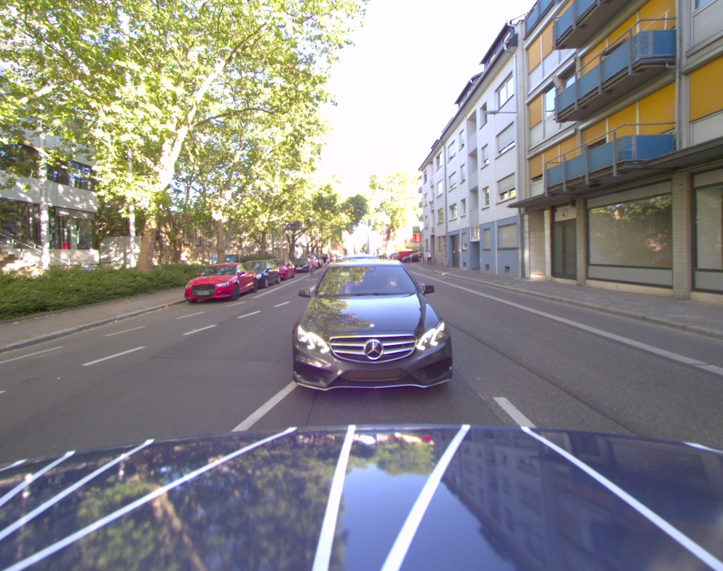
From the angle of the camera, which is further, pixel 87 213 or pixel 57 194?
pixel 87 213

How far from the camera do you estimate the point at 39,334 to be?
25.5 ft

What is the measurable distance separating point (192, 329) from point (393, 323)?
6182 mm

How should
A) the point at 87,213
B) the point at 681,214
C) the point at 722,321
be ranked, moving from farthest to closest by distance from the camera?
the point at 87,213
the point at 681,214
the point at 722,321

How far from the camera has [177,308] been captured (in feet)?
39.2

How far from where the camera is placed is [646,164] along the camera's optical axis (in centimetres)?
895

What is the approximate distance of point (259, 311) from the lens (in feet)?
34.1

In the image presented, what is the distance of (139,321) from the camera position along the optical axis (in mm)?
9742

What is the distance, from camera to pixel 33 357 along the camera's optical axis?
6368 millimetres

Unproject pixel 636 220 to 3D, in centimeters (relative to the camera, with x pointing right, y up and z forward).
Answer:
(1037, 251, 1284)

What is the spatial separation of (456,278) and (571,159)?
10165mm

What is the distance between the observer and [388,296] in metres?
5.20

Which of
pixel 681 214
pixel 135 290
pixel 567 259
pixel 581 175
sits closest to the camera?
pixel 681 214

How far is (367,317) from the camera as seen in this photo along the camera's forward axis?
13.7 feet

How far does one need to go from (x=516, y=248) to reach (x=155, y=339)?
57.9 feet

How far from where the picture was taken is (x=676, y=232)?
30.5 feet

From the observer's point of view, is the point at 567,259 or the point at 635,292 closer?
the point at 635,292

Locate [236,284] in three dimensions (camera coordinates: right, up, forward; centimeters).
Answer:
(-470, 9, 1258)

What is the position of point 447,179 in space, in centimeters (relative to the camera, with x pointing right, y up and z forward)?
(821, 1019, 3160)

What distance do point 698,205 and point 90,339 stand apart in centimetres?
1529

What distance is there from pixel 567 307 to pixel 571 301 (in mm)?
597

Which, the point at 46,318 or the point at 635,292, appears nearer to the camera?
the point at 46,318

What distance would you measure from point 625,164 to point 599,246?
15.2 ft
